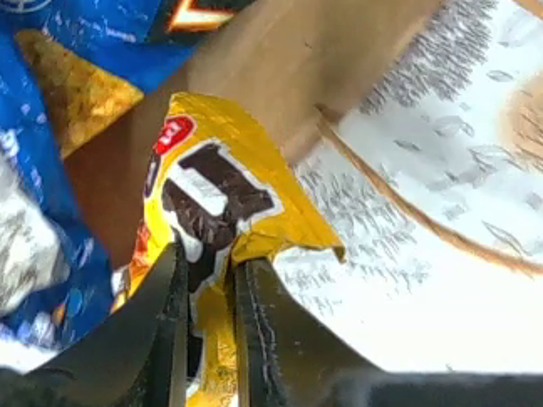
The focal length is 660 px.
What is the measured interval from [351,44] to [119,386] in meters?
0.175

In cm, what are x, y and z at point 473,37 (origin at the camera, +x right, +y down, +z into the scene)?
(6.3, -5.2, 20.8)

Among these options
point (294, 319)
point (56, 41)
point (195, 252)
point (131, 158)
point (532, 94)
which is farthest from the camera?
point (131, 158)

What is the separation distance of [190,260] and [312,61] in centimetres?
12.1

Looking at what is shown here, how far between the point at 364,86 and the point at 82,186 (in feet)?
0.383

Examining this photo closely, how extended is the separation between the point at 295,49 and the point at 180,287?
141mm

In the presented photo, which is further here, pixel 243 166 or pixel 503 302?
pixel 503 302

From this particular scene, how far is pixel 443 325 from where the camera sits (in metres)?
0.224

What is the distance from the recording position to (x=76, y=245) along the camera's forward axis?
0.210m

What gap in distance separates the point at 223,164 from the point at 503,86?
10.8 cm

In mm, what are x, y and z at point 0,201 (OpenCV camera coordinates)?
(-87, -1, 203)

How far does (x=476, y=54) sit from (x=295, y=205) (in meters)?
0.104

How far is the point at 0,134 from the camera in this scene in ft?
0.660

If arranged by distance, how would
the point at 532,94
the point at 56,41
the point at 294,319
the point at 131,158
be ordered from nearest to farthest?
1. the point at 294,319
2. the point at 532,94
3. the point at 56,41
4. the point at 131,158

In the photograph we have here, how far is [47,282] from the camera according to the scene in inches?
8.13

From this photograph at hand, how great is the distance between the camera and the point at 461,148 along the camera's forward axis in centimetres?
21.4

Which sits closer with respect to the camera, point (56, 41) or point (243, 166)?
point (243, 166)

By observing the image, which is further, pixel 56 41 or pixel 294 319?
pixel 56 41

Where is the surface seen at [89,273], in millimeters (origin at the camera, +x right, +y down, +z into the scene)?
(-59, 23, 209)

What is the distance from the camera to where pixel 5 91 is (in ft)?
0.650

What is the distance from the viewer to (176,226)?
137 millimetres

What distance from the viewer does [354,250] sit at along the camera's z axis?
0.240 metres

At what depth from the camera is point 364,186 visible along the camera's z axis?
235 millimetres
